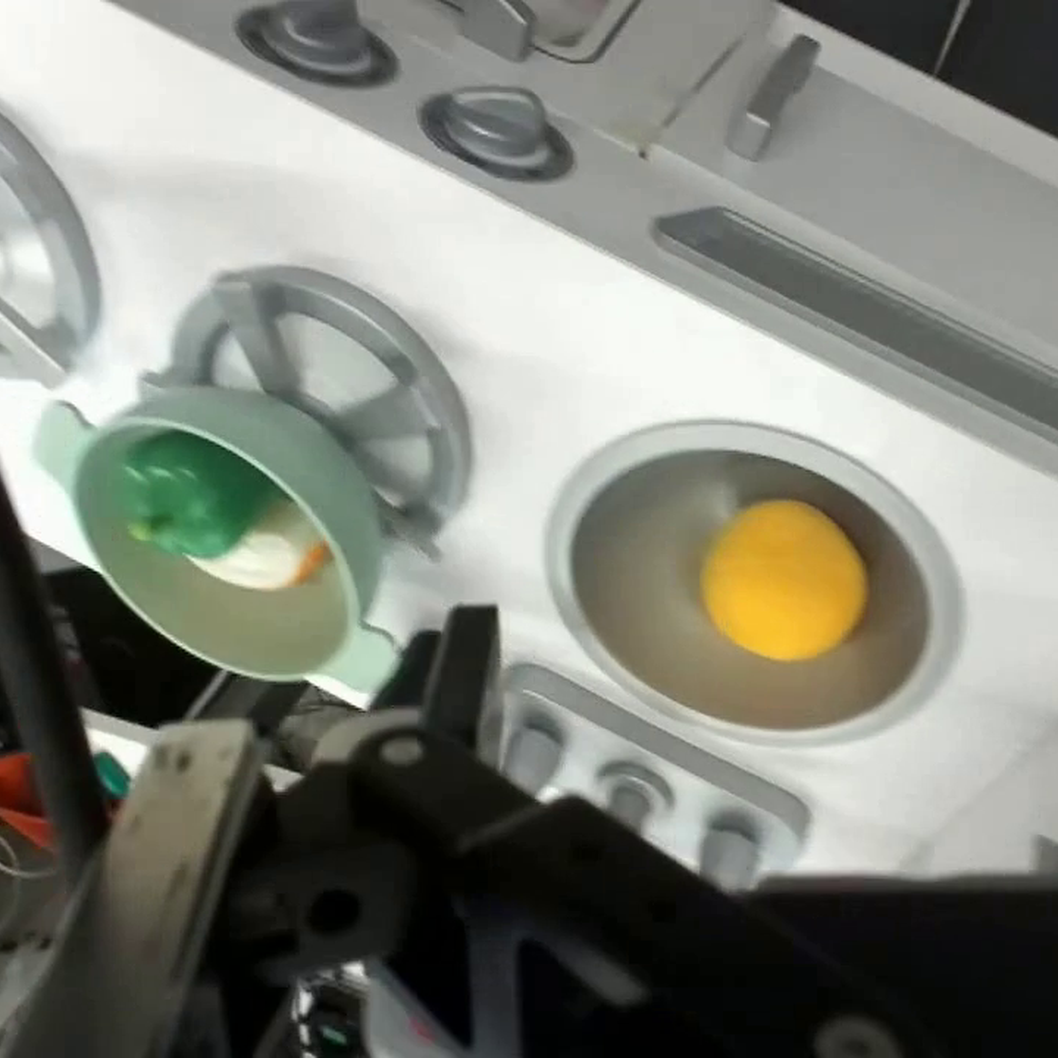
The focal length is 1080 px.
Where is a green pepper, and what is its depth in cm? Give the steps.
Position in the image: (197, 494)
Endpoints: (124, 464), (250, 527)
Size in the image = sqrt((250 - 124)^2 + (527 - 464)^2) = 141 px
True size ≈ 4.7 cm
Distance from the camera = focal length * true size / size in the image = 1080 * 4.7 / 141 = 36.0 cm
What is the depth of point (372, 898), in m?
0.107
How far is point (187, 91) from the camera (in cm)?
37.2
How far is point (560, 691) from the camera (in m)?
0.488
